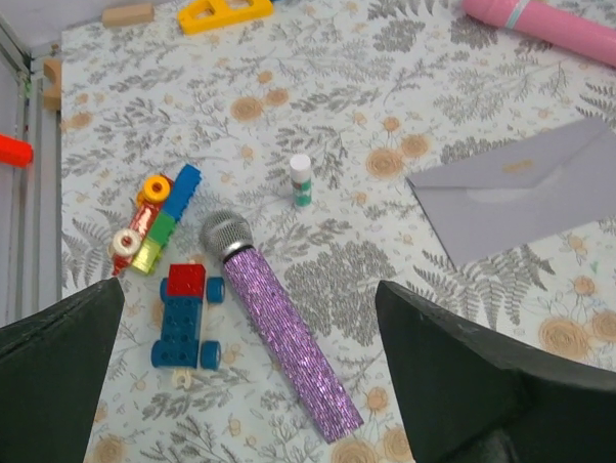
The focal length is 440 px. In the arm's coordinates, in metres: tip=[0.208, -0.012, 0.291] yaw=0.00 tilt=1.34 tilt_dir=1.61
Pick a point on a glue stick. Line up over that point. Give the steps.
Glue stick: at (301, 163)
Going straight down, the gripper lands at: (292, 393)
Offset right in the image ≈ 0.020 m
Offset up in the image ≈ 0.191 m
Image right, in the arm's axes = (cos(yaw), sin(yaw)) = (cos(0.00), sin(0.00)) = (1.000, 0.000)
Image up, in the arm's axes = (-sin(yaw), cos(yaw)) = (0.000, 1.000)
Move = offset right × image right + offset up × image up = 0.020 × (1.000, 0.000) + 0.191 × (0.000, 1.000) = (0.020, 0.191) m
Goal = tip + move = (0.208, -0.012) + (0.020, 0.191) = (0.228, 0.179) m
Distance to move = √(0.020² + 0.191²) = 0.192 m
Already lined up (within 0.02 m)? 0.192 ≥ 0.02, so no
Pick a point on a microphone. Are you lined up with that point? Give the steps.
Microphone: at (225, 235)
Going straight down, the gripper lands at: (292, 393)
Offset right in the image ≈ -0.056 m
Offset up in the image ≈ 0.139 m
Image right, in the arm's axes = (cos(yaw), sin(yaw)) = (cos(0.00), sin(0.00)) = (1.000, 0.000)
Image up, in the arm's axes = (-sin(yaw), cos(yaw)) = (0.000, 1.000)
Move = offset right × image right + offset up × image up = -0.056 × (1.000, 0.000) + 0.139 × (0.000, 1.000) = (-0.056, 0.139) m
Goal = tip + move = (0.208, -0.012) + (-0.056, 0.139) = (0.152, 0.127) m
Distance to move = √((-0.056)² + 0.139²) = 0.150 m
Lined up (within 0.02 m)? 0.150 ≥ 0.02, so no
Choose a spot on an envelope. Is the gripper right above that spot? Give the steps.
Envelope: at (560, 179)
Going straight down, the gripper lands at: (292, 393)
Offset right in the image ≈ 0.282 m
Offset up in the image ≈ 0.203 m
Image right, in the arm's axes = (cos(yaw), sin(yaw)) = (cos(0.00), sin(0.00)) = (1.000, 0.000)
Image up, in the arm's axes = (-sin(yaw), cos(yaw)) = (0.000, 1.000)
Move = offset right × image right + offset up × image up = 0.282 × (1.000, 0.000) + 0.203 × (0.000, 1.000) = (0.282, 0.203) m
Goal = tip + move = (0.208, -0.012) + (0.282, 0.203) = (0.490, 0.191) m
Distance to move = √(0.282² + 0.203²) = 0.347 m
Lined up (within 0.02 m)? 0.347 ≥ 0.02, so no
